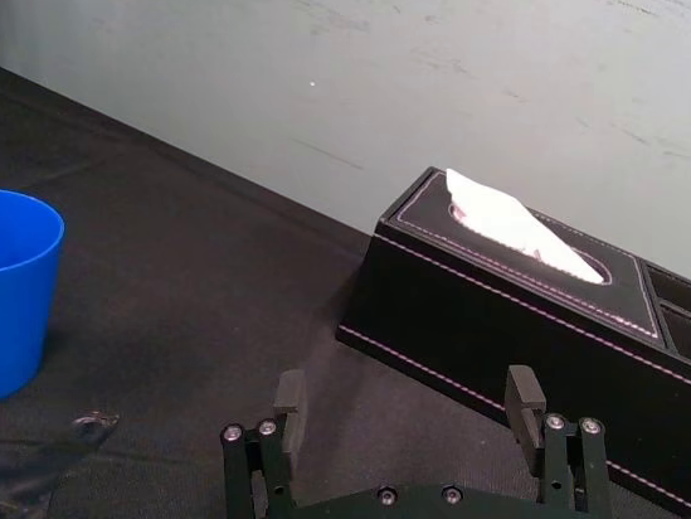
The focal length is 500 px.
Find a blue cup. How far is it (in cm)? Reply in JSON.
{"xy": [5, 294], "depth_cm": 19.1}
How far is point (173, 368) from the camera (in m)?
0.271
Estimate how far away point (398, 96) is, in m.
0.669
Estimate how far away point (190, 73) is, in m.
0.770
